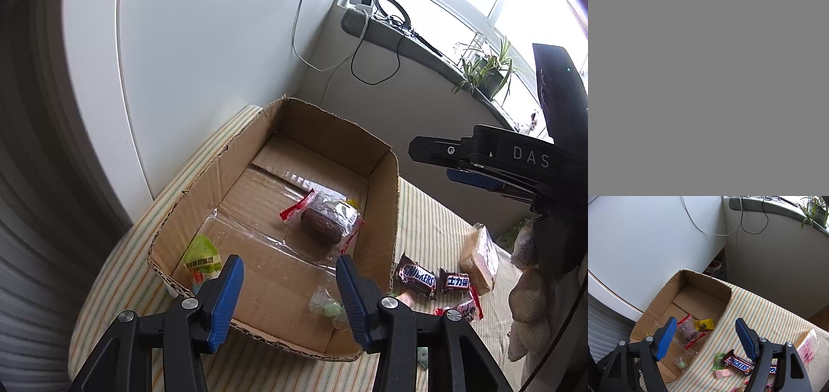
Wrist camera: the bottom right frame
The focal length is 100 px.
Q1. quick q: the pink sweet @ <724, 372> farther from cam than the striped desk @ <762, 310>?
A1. no

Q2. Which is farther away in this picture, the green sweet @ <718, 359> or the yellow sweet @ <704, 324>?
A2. The yellow sweet is further.

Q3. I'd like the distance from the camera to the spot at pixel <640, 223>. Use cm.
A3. I'd estimate 16.4 cm.

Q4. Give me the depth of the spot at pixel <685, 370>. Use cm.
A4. It's about 14.5 cm away.

